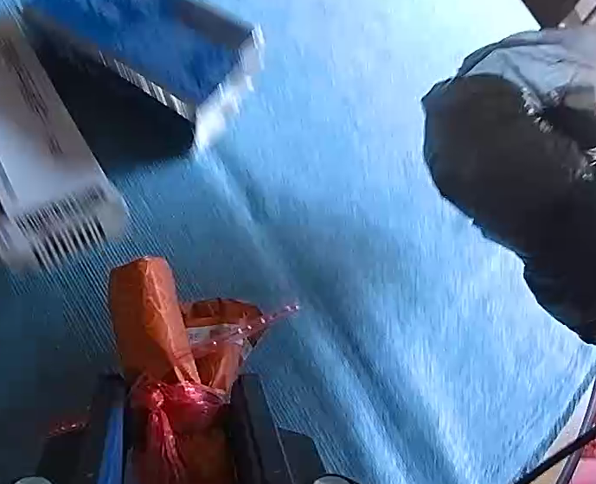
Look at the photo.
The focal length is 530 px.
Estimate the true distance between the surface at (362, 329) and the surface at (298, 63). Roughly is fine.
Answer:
About 14 centimeters apart.
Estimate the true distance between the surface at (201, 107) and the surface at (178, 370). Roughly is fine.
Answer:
About 9 centimeters apart.
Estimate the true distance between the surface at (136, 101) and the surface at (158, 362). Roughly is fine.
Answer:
About 10 centimeters apart.
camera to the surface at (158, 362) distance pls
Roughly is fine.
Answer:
11 centimeters, roughly.
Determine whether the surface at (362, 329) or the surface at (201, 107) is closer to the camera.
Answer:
The surface at (201, 107), I think.
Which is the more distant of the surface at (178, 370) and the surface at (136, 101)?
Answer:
The surface at (136, 101) is deeper.
